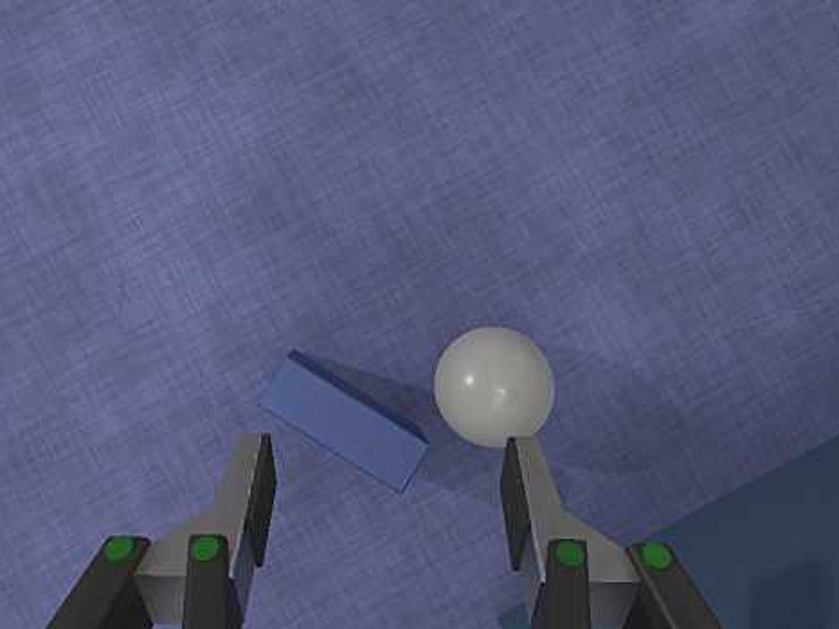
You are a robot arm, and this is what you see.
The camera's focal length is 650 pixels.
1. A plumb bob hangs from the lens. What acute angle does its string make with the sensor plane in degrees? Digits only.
83
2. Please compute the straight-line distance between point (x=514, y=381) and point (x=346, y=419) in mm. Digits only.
66
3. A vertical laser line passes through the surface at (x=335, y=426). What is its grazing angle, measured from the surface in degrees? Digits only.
90
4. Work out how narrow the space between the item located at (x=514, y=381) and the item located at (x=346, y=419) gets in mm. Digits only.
11
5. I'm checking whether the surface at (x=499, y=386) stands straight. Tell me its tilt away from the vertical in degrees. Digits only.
80
